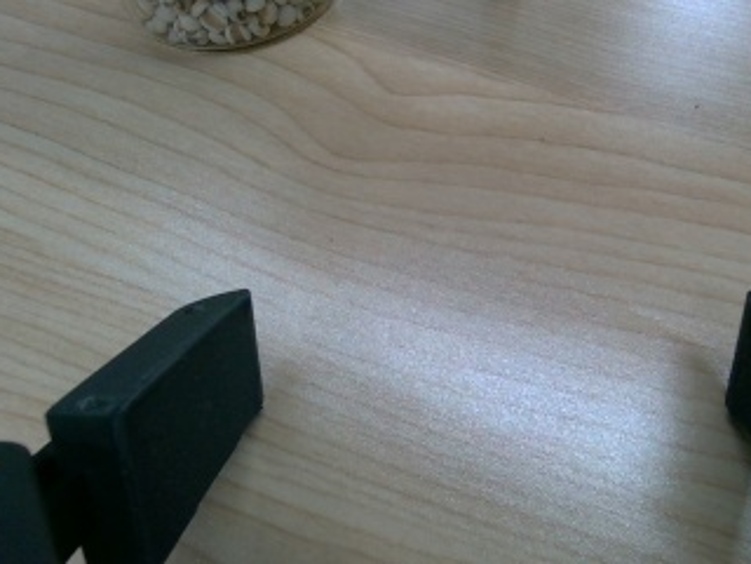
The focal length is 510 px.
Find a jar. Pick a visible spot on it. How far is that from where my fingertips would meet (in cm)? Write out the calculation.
Where the fingertips would meet: at (487, 311), depth ≈ 11.2 cm
Jar: at (198, 24), depth ≈ 13.6 cm
Ahead = object depth - fingertip depth = 13.6 - 11.2 = 2.4 cm
Right of the fingertips ≈ -7.5 cm
Down from the fingertips ≈ -7.5 cm
Distance = √(ahead² + right² + down²) = √(2.4² + (-7.5)² + (-7.5)²) = 10.9 cm
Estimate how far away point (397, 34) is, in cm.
14.7
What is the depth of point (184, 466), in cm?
6.6
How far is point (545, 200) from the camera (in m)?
0.120
